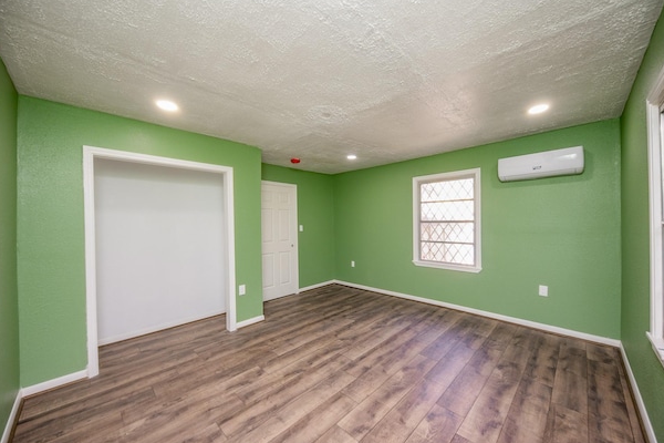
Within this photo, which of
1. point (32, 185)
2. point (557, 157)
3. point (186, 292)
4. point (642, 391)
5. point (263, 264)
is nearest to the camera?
point (642, 391)

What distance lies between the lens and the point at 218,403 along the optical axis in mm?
1849

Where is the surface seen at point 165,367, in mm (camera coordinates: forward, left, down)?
(2344, 1528, 1343)

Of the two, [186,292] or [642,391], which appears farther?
[186,292]

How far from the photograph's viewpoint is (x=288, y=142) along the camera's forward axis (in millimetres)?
3153

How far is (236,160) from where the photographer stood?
124 inches

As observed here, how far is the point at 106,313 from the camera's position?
283cm

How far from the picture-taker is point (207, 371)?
226cm

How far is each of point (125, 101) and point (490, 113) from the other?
319 centimetres

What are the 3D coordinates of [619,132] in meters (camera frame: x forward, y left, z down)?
(2.37, -2.84, -0.88)

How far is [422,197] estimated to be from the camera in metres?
4.04

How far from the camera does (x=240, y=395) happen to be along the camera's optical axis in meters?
1.93

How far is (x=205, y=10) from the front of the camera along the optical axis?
1200 millimetres

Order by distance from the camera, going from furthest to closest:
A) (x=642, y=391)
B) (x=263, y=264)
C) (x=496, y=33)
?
(x=263, y=264), (x=642, y=391), (x=496, y=33)

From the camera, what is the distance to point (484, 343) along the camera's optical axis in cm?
258

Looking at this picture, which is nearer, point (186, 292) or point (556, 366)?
point (556, 366)

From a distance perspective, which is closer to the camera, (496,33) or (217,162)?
(496,33)

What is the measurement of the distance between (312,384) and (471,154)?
132 inches

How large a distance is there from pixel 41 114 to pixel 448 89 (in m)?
3.22

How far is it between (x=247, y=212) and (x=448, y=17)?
279 cm

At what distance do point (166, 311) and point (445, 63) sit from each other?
392cm

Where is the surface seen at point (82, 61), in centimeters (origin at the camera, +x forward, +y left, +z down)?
(160, 155, -100)

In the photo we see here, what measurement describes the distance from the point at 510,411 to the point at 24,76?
4.04 m
